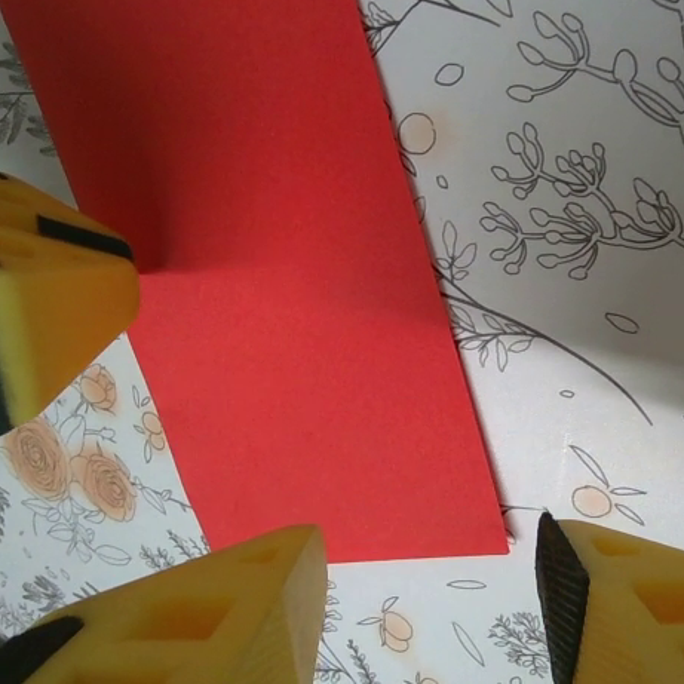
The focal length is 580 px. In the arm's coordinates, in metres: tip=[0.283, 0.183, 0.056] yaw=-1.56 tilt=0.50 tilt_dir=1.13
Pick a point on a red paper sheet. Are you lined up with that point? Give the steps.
Red paper sheet: at (211, 101)
Going straight down, the gripper lands at: (520, 440)
Error right in the picture ≈ -0.081 m
Error up in the picture ≈ 0.080 m
Picture right, in the arm's axes = (cos(yaw), sin(yaw)) = (cos(-1.56), sin(-1.56)) = (0.011, -1.000)
Picture up, in the arm's axes = (-sin(yaw), cos(yaw)) = (1.000, 0.011)
Move = error right × picture right + error up × picture up = -0.081 × (0.011, -1.000) + 0.080 × (1.000, 0.011) = (0.079, 0.082) m
Goal = tip + move = (0.283, 0.183) + (0.079, 0.082) = (0.362, 0.265) m
Length of the move = √(0.079² + 0.082²) = 0.114 m
Lined up (within 0.02 m)? 0.114 ≥ 0.02, so no
